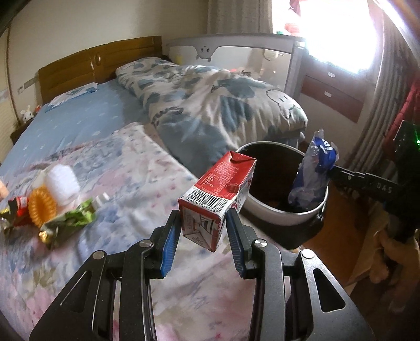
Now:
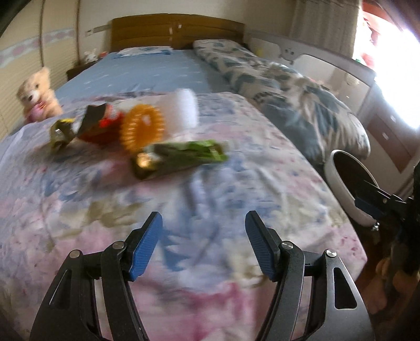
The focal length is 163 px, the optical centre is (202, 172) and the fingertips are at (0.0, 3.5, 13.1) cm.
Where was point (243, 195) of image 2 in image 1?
[115, 245]
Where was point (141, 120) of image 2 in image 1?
[38, 202]
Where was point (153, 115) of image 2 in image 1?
[41, 197]
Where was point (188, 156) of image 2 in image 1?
[68, 225]
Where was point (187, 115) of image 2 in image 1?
[64, 187]
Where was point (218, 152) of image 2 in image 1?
[91, 211]
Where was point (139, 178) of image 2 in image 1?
[49, 249]
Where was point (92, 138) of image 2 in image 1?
[20, 223]
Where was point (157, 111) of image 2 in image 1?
[42, 194]
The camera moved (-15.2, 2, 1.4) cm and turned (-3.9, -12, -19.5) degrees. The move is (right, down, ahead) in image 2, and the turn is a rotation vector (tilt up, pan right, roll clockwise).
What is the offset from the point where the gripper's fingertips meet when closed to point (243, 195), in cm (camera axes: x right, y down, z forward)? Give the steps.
Same point in image 1: (115, 245)
Lens distortion: too large to triangulate
Estimated depth ≈ 19.4 cm
Right of the camera ≈ 5.1 cm
Down from the camera ≈ 2.8 cm
From the fingertips = (right, down, depth) - fingertips = (5.1, 2.8, 19.4) - (0.0, 3.5, 13.1) = (5.1, -0.7, 6.3) cm
Between the fingers? no
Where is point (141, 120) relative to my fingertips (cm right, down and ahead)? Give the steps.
Same point in image 1: (38, 202)
Lens distortion: too large to triangulate
Estimated depth ≈ 19.1 cm
Right of the camera ≈ -7.8 cm
Down from the camera ≈ -6.7 cm
From the fingertips = (right, down, depth) - fingertips = (-7.8, -6.7, 19.1) - (0.0, 3.5, 13.1) = (-7.8, -10.2, 6.0) cm
Between the fingers? no
